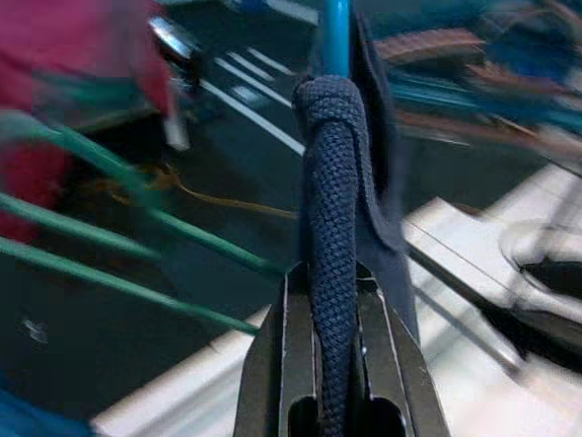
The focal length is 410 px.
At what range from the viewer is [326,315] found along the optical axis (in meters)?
0.08

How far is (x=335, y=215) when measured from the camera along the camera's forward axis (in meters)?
0.08

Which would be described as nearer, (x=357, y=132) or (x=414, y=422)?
(x=414, y=422)

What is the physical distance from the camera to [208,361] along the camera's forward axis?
89.8 centimetres

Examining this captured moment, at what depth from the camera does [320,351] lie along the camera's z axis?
2.89 inches

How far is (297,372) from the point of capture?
6.7 centimetres

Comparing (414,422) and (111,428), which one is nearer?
(414,422)

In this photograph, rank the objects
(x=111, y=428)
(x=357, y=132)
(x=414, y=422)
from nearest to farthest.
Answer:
(x=414, y=422) < (x=357, y=132) < (x=111, y=428)

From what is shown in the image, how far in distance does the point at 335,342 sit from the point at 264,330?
0.043 ft

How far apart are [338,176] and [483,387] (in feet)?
3.28

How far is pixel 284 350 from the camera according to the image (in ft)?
0.23

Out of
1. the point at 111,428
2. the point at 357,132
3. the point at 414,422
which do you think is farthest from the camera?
the point at 111,428

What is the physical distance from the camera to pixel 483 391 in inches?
35.50

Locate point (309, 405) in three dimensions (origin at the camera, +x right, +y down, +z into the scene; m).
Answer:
(0.003, 0.029, 0.064)

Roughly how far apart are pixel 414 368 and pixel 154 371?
0.90 meters

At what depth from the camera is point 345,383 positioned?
0.07m

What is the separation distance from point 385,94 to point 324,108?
56 millimetres

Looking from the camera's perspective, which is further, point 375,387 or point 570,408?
point 570,408

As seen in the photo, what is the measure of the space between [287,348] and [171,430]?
0.86 metres

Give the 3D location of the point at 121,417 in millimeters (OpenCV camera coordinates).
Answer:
(-334, 391, 812)

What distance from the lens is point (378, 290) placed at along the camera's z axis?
0.08 meters

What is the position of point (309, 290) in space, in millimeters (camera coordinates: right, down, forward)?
(4, 14, 79)
